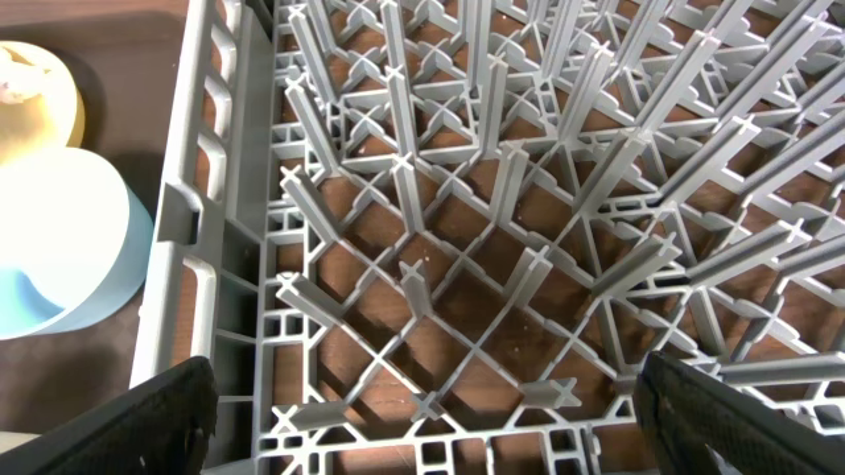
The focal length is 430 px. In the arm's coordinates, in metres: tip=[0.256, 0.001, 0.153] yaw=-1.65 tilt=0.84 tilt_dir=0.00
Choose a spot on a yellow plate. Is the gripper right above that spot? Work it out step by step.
Yellow plate: at (42, 123)
Where the gripper would land: (441, 407)
Error right in the picture ~ -0.308 m
Error up in the picture ~ 0.201 m
Picture right, in the arm's axes = (cos(yaw), sin(yaw)) = (cos(-1.65), sin(-1.65)) = (-0.079, -0.997)
Picture up, in the arm's axes = (-sin(yaw), cos(yaw)) = (0.997, -0.079)
Move = error right * picture right + error up * picture up = -0.308 * (-0.079, -0.997) + 0.201 * (0.997, -0.079) = (0.225, 0.291) m
Target = tip + move = (0.256, 0.001) + (0.225, 0.291) = (0.481, 0.292) m
Length of the move = sqrt(0.225**2 + 0.291**2) = 0.368 m
Lined up (within 0.02 m)? 0.368 >= 0.02, so no
